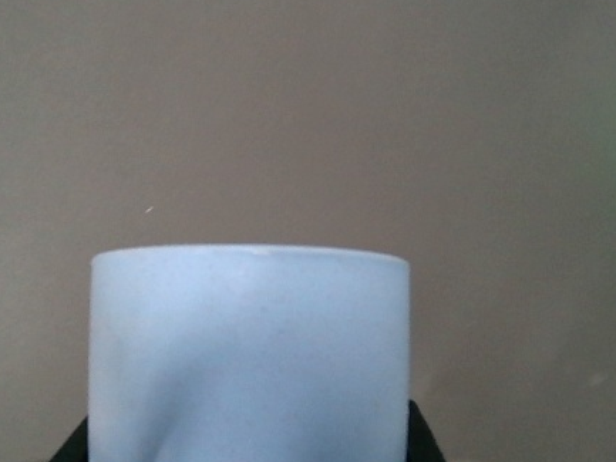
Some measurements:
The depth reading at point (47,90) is 47.6 cm.
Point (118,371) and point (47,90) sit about 44.2 cm from each other.
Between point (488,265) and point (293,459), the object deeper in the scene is point (488,265).
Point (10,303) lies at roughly 52.7 cm from the camera.
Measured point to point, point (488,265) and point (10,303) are 48.4 cm apart.
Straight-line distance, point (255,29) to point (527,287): 38.1 cm.
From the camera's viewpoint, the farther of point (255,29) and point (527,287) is point (527,287).
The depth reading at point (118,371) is 10.9 cm.
